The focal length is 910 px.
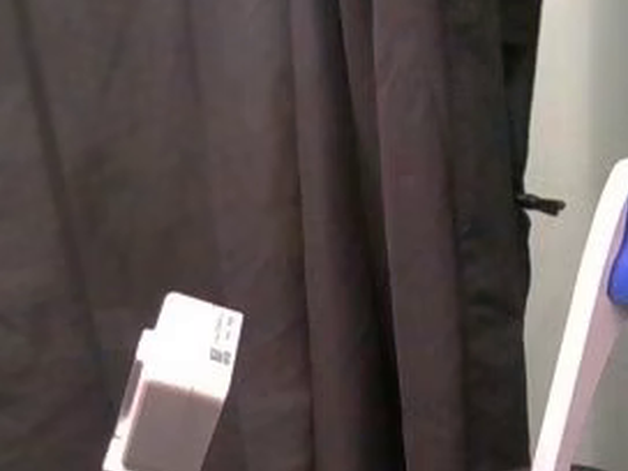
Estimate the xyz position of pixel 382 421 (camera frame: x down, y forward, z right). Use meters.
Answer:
(0.208, 1.000, 0.076)

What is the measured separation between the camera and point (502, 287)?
880mm

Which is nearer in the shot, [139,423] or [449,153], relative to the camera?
[139,423]

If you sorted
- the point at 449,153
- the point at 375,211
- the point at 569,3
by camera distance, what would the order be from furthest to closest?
the point at 569,3, the point at 375,211, the point at 449,153

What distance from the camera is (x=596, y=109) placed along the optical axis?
3.972 ft

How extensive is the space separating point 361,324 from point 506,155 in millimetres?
240

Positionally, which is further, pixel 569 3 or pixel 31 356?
pixel 569 3

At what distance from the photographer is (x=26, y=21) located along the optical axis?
3.632 ft

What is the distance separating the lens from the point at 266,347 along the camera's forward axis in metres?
1.099

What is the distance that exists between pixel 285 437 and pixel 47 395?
0.307 meters

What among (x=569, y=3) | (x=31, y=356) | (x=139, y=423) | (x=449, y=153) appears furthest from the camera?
(x=569, y=3)

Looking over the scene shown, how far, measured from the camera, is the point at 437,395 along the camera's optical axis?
878 millimetres

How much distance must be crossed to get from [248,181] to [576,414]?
67.0cm

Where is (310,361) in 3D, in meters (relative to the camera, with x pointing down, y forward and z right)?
(0.145, 1.035, -0.004)

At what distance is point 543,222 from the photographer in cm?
132.8

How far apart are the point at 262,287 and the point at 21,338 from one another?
0.309m

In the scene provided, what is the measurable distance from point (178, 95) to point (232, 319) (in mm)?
894

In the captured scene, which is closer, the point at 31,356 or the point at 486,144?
the point at 486,144

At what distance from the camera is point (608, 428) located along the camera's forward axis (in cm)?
120.6

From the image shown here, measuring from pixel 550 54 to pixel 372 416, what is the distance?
61.6cm

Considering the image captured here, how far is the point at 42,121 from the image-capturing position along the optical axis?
1119 millimetres

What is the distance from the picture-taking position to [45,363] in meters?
1.144

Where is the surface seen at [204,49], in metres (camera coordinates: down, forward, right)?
(-0.214, 1.123, -0.127)
